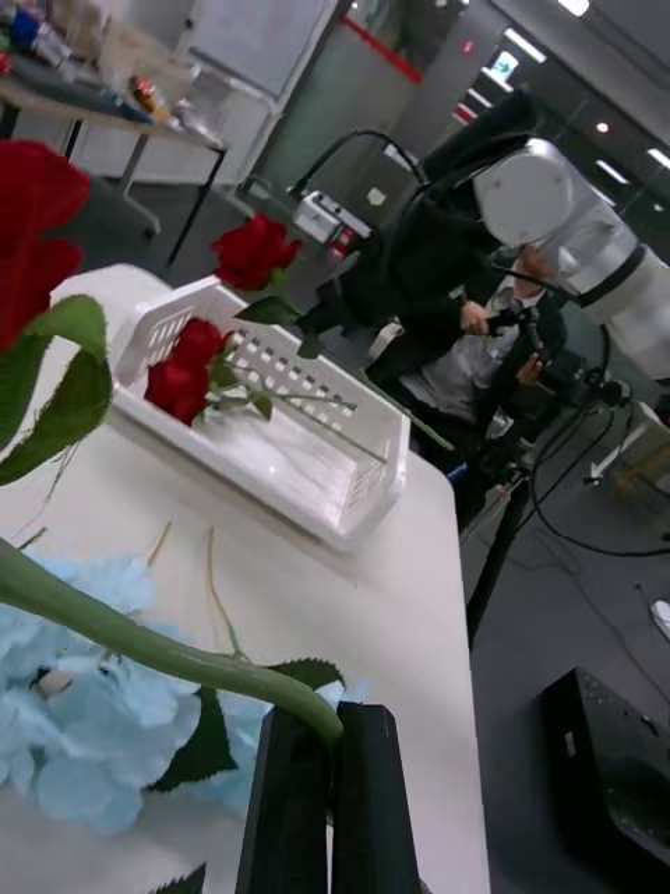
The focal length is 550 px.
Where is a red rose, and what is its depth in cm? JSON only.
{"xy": [168, 386], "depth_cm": 61.6}
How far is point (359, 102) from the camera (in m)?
5.154
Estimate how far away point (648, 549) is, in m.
4.263
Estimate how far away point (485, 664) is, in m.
1.996
